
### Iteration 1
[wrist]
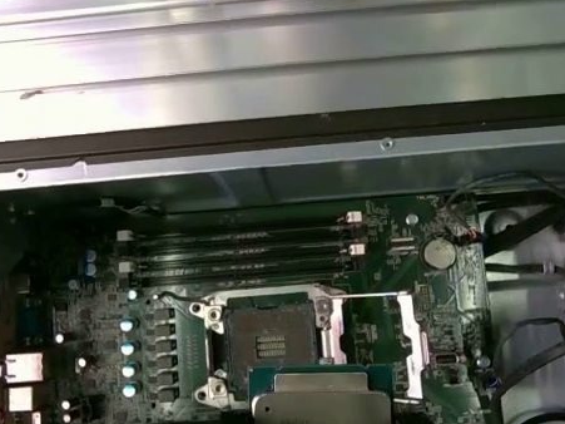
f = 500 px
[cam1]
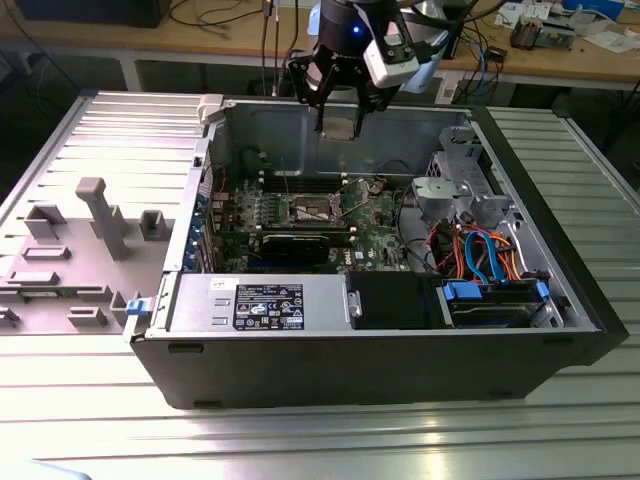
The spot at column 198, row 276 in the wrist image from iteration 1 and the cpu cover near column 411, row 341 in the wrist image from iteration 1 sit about 6 inches from each other.

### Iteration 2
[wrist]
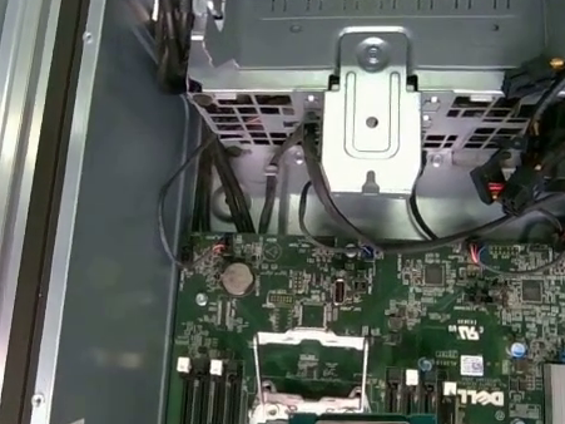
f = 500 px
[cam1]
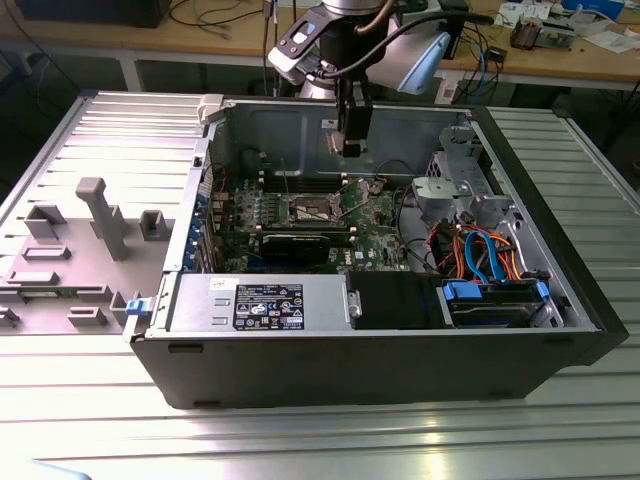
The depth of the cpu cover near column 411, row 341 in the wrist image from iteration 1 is 12 inches.
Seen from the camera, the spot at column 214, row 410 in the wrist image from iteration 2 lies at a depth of 12 inches.
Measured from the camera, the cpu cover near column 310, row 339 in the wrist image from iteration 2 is 12 inches away.
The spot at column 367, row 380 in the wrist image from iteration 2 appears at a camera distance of 12 inches.
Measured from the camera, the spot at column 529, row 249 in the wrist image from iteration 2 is 12 inches away.
